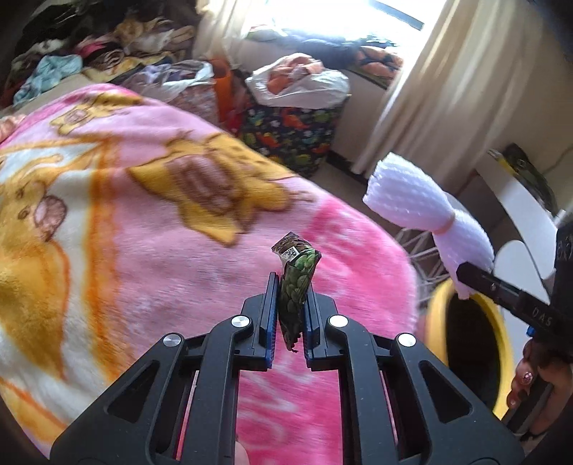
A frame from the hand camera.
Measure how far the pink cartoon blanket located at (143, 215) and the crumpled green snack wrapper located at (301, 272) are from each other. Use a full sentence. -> The direct distance between the pink cartoon blanket located at (143, 215) and the crumpled green snack wrapper located at (301, 272) works out to 172 mm.
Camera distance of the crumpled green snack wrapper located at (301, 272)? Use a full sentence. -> The crumpled green snack wrapper located at (301, 272) sits 95 mm from the camera.
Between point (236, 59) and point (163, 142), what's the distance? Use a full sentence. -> The real-world distance between point (236, 59) and point (163, 142) is approximately 1490 mm.
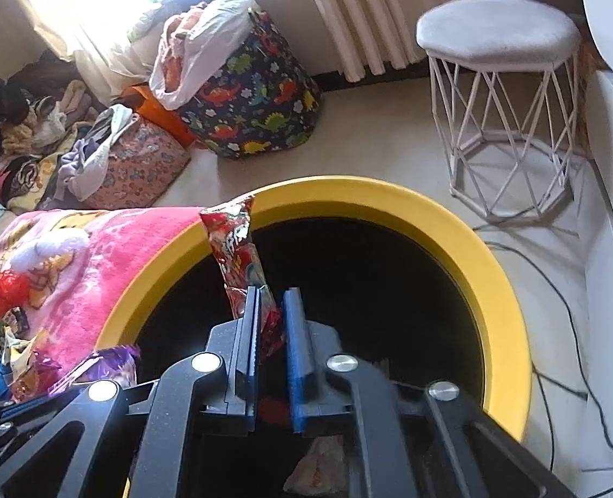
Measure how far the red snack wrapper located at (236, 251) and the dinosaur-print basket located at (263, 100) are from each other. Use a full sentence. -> The direct distance between the red snack wrapper located at (236, 251) and the dinosaur-print basket located at (263, 100) works out to 1059 mm.
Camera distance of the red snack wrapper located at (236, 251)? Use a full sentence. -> The red snack wrapper located at (236, 251) sits 141 mm from the camera.
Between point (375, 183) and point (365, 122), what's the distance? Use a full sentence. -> The real-world distance between point (375, 183) and point (365, 122) is approximately 1050 mm.
